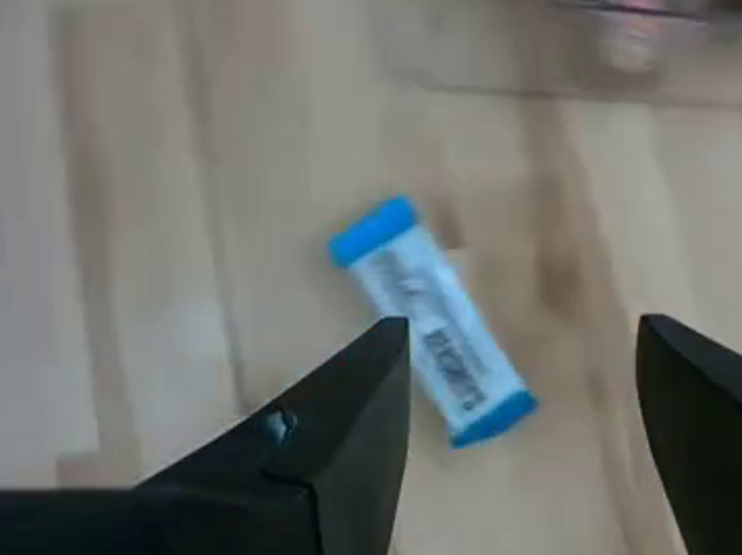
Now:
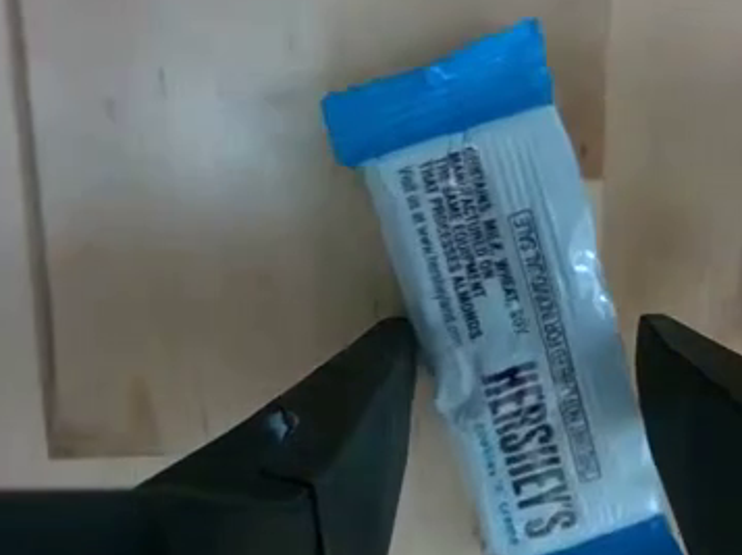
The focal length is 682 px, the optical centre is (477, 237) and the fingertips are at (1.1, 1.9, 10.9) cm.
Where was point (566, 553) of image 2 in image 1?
[484, 416]
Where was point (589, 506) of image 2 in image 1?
[487, 390]
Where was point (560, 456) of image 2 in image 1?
[467, 368]
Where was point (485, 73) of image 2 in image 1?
[389, 220]
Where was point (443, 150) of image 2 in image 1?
[379, 252]
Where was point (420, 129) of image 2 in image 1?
[368, 246]
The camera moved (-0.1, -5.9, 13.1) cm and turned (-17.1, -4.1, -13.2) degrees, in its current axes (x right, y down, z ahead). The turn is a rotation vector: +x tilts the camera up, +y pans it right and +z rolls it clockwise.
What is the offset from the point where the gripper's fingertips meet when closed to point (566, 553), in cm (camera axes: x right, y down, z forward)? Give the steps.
Same point in image 1: (484, 416)
Lens distortion: small
Without the rotation = (484, 416) rotated by (17.1, 4.1, 13.2) degrees = (515, 213)
Parallax in y = 213 − 553 = -340 px
Pixels from centre = 213 − 237 = -24 px
Depth = (focal length × move down − pixels from centre × move ahead) ÷ parallax = (682 × (-5.9) − (-24) × 13.1) ÷ (-340) = (-4023.8 − (-314.4)) ÷ (-340) = -3709.4 ÷ (-340) = 10.9 cm
Right of the camera = (x − centre x) × depth ÷ focal length = (566 − 477) × 10.9 ÷ 682 = 1.4 cm
Down from the camera = (y − centre y) × depth ÷ focal length = (553 − 237) × 10.9 ÷ 682 = 5.1 cm
From the fingertips = (right, down, depth) − fingertips = (1.4, 5.1, 10.9) − (1.1, 1.9, 10.9) = (0.3, 3.2, 0.0) cm
Is that point where the fingertips would close? no
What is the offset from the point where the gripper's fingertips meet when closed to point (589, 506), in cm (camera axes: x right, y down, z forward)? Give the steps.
Same point in image 1: (487, 390)
Lens distortion: small
Without the rotation = (487, 390) rotated by (17.1, 4.1, 13.2) degrees = (524, 190)
Parallax in y = 190 − 506 = -316 px
Pixels from centre = 190 − 237 = -47 px
Depth = (focal length × move down − pixels from centre × move ahead) ÷ parallax = (682 × (-5.9) − (-47) × 13.1) ÷ (-316) = (-4023.8 − (-615.7)) ÷ (-316) = -3408.1 ÷ (-316) = 10.8 cm
Right of the camera = (x − centre x) × depth ÷ focal length = (589 − 477) × 10.8 ÷ 682 = 1.8 cm
Down from the camera = (y − centre y) × depth ÷ focal length = (506 − 237) × 10.8 ÷ 682 = 4.3 cm
From the fingertips = (right, down, depth) − fingertips = (1.8, 4.3, 10.8) − (1.1, 1.9, 10.9) = (0.7, 2.4, -0.1) cm
Is that point where the fingertips would close? no
